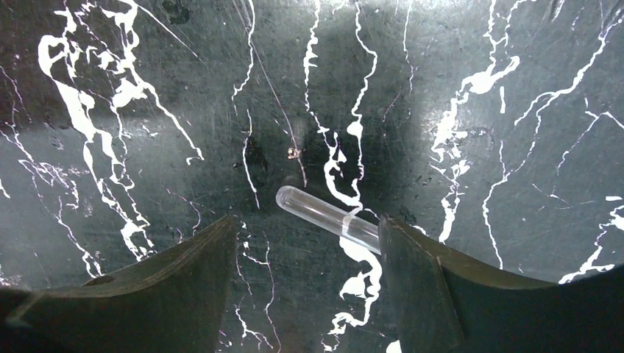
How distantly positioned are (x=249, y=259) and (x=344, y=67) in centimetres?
12.3

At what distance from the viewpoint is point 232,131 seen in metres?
0.157

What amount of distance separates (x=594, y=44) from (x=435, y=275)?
0.118 metres

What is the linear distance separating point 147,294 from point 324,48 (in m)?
0.113

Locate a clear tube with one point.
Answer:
(328, 217)

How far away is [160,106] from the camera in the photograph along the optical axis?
15.6 cm

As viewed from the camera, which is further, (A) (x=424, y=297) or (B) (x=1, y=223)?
(B) (x=1, y=223)

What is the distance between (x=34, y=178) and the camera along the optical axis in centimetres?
18.6

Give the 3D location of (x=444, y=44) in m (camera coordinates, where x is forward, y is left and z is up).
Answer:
(0.129, -0.054, 0.055)

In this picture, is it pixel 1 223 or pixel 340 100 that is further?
pixel 1 223

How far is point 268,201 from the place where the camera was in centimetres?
17.3

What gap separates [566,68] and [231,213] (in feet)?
0.555

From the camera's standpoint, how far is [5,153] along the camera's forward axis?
18.0 cm

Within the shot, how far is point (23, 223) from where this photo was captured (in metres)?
0.203

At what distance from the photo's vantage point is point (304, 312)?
0.675ft

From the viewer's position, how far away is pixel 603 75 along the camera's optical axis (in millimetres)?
127

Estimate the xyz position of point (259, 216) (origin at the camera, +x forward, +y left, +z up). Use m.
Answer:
(0.178, 0.030, -0.020)

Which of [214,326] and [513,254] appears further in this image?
[513,254]
